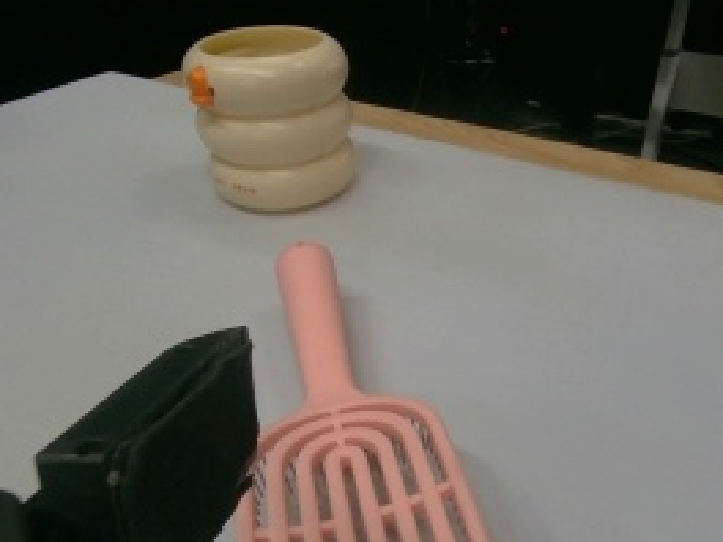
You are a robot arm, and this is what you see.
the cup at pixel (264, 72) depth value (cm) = 34.7
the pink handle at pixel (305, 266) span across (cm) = 2.3
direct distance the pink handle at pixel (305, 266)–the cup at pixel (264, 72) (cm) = 13.6
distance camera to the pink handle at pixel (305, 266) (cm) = 29.3
